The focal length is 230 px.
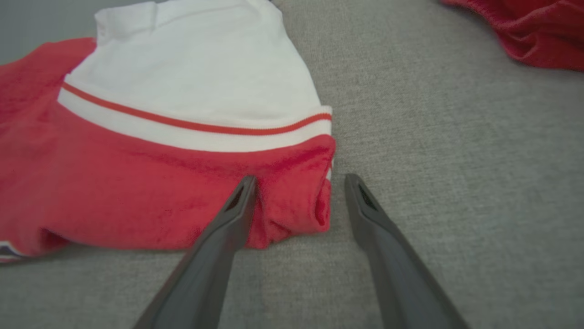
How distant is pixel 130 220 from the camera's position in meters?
0.101

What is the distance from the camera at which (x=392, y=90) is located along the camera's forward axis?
12.2cm

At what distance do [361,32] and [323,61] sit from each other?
0.039 metres

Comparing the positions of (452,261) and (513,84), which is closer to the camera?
(452,261)

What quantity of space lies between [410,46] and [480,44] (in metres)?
0.040

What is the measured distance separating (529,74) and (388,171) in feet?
0.323

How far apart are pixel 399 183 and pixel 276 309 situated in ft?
0.228

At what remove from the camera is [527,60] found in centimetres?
11.3

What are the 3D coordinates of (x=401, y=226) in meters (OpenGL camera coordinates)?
(0.042, -0.025, -0.087)

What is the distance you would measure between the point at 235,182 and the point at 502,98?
137 mm

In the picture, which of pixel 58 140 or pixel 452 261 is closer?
pixel 452 261

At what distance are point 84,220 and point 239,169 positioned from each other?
7.5cm

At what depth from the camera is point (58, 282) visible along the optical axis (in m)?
0.100

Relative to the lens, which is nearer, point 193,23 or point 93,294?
point 93,294

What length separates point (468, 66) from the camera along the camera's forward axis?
122 mm

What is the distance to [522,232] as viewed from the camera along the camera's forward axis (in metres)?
0.079

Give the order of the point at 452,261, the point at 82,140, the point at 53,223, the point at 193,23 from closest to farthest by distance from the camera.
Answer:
the point at 452,261 < the point at 53,223 < the point at 82,140 < the point at 193,23

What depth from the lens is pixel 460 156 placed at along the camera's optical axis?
0.097 m

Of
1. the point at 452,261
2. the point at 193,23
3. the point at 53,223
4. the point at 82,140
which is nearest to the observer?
the point at 452,261

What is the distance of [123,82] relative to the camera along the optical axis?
5.91 inches

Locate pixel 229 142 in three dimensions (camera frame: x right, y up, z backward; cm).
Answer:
(-3.2, 1.1, -11.7)

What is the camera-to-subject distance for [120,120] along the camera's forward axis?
0.132 metres

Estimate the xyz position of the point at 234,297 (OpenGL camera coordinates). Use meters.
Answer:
(-0.022, -0.052, -0.085)
